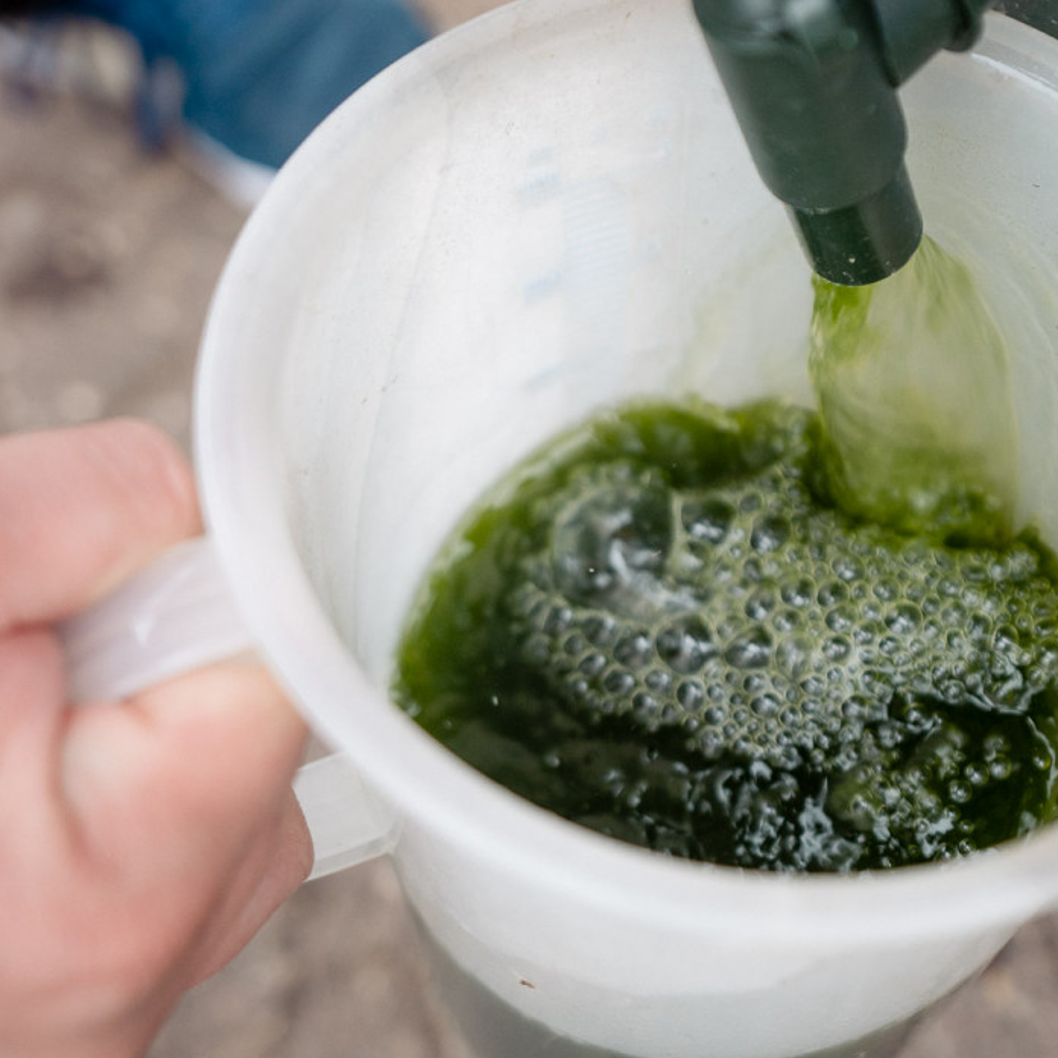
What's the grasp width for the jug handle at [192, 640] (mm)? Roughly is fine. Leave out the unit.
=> 23
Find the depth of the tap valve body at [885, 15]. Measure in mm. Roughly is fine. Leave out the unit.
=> 291
